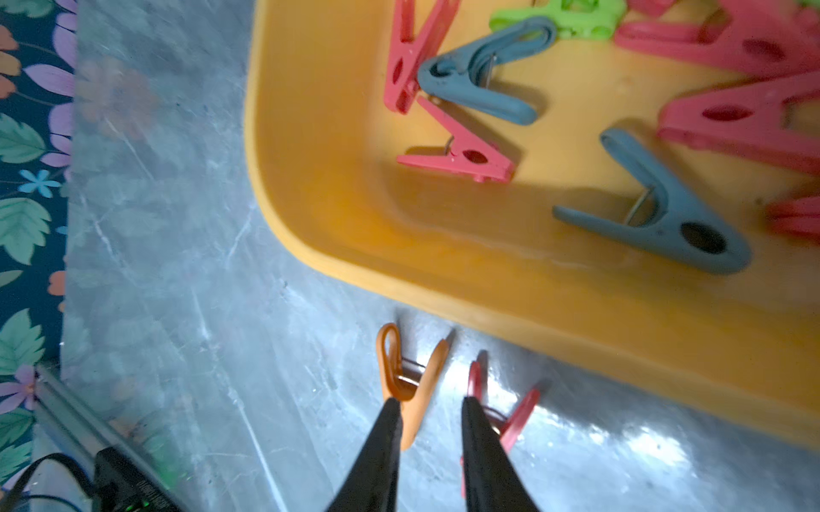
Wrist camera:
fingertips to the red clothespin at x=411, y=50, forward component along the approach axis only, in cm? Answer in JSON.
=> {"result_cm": 9.5}
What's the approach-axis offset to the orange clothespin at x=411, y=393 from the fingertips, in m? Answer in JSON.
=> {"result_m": 0.032}
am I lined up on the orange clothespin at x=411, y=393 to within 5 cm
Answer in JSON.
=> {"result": true}
